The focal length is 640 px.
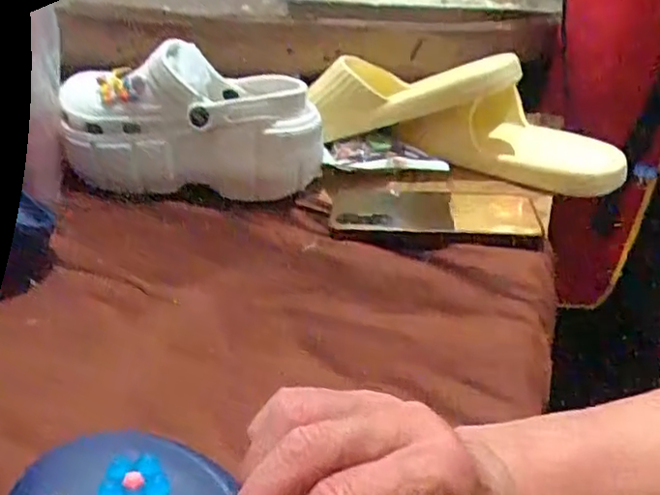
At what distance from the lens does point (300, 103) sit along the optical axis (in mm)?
535

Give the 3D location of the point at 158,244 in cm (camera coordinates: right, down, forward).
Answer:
(-13.5, -0.3, 50.4)

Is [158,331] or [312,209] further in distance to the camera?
[312,209]

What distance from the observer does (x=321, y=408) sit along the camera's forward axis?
0.23 meters

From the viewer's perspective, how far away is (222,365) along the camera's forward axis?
1.293 ft

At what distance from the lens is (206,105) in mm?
522

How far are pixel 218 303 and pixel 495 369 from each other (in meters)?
0.19

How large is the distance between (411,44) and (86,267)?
1.262 feet

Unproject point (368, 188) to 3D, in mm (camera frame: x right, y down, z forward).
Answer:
(34, -53, 569)

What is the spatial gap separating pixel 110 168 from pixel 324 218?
197 millimetres

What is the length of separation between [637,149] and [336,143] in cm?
40.3

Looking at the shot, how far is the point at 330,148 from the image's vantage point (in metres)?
0.60

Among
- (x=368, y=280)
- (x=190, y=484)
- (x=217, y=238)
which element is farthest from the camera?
(x=217, y=238)

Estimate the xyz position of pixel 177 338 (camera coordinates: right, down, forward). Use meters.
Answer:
(-0.098, 0.059, 0.414)

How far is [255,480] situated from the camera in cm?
21.2

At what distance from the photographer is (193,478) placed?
0.834 feet

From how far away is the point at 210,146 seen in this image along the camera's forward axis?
21.11 inches

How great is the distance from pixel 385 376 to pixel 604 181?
298mm

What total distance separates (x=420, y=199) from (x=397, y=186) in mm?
31

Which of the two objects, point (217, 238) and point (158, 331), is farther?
point (217, 238)

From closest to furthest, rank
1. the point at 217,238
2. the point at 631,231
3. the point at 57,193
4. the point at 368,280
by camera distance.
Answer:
the point at 368,280
the point at 217,238
the point at 57,193
the point at 631,231

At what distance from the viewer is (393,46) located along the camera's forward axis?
652mm

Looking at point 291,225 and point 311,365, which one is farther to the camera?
point 291,225
